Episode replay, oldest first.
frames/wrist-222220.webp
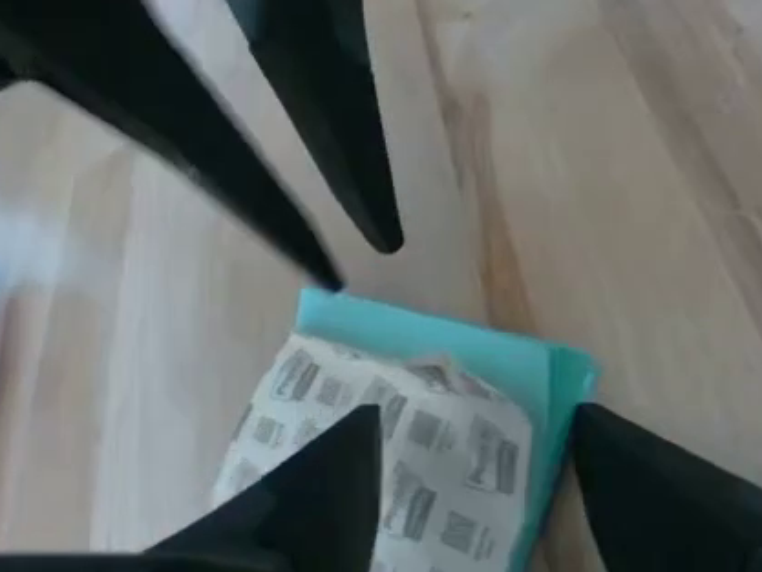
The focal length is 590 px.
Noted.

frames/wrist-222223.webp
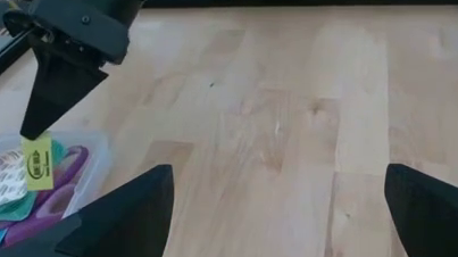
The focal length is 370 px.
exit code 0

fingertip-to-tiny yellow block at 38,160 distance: 26 centimeters
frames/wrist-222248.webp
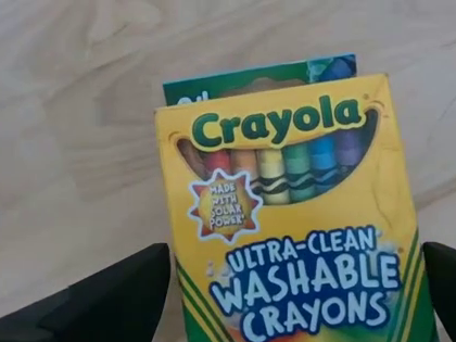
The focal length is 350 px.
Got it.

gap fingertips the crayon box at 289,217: 2 centimeters
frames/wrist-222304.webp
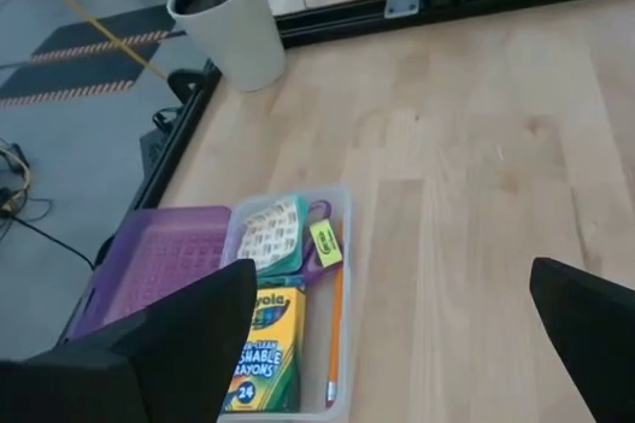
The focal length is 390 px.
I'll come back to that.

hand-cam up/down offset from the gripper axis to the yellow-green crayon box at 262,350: 16 centimeters down
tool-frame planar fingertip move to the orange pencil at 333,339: 4 centimeters left; 17 centimeters down
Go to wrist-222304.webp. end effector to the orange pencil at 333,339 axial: 19 centimeters
